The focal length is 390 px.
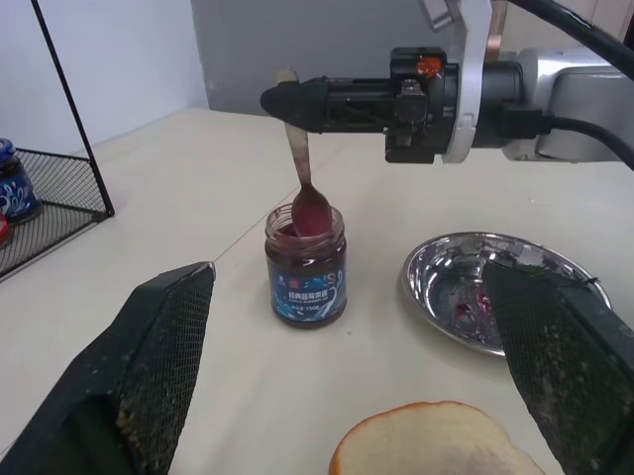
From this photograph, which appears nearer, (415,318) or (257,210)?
(415,318)

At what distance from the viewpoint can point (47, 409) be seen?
5.5cm

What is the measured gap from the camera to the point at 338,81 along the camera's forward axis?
216 mm

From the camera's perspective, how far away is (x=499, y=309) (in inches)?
3.68

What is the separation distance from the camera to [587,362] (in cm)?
6.3

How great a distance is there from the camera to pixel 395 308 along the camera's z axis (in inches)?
11.71

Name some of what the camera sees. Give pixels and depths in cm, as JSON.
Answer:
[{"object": "jam jar", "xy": [305, 266], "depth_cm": 24.6}, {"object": "spoon", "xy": [305, 187], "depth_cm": 26.0}]

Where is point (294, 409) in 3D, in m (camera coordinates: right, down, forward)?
(-0.012, 0.098, 0.231)

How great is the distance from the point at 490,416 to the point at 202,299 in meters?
0.201

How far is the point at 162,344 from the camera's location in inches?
2.70

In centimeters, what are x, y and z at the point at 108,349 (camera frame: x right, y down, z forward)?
(-3.3, 1.7, 6.2)

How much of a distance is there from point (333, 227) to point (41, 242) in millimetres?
318

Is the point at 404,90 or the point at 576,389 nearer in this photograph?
the point at 576,389

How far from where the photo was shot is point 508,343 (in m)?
0.089

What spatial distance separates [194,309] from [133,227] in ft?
1.191

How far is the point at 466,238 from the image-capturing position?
33.0cm

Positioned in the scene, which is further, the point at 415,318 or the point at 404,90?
the point at 415,318

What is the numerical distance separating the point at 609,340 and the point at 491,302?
3.7 centimetres
